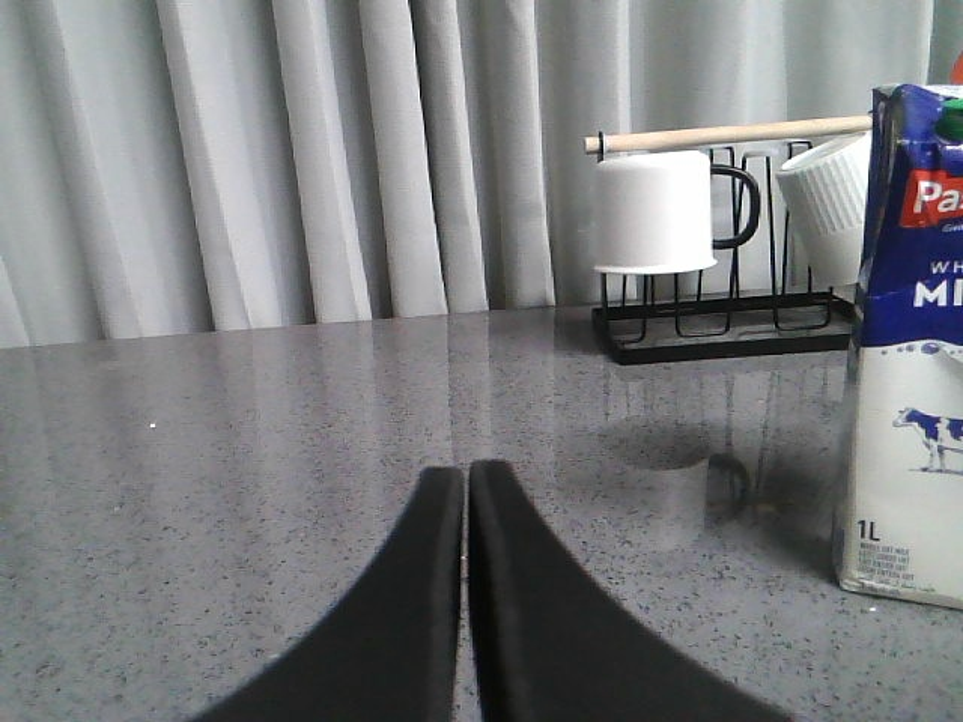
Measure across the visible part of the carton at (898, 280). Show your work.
Actual size ≈ 19.8 cm
Edge pixels: (898, 86), (898, 596)
Size in the image = 596 − 86 = 510 px
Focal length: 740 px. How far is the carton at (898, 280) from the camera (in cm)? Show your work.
Depth = focal length × actual size ÷ size in the image = 740 × 19.8 ÷ 510 = 28.7 cm
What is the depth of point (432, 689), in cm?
6.2
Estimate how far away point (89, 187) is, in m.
0.72
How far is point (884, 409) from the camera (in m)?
0.28
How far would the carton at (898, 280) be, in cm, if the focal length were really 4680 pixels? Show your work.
Depth = focal length × actual size ÷ size in the image = 4680 × 19.8 ÷ 510 = 181.7 cm
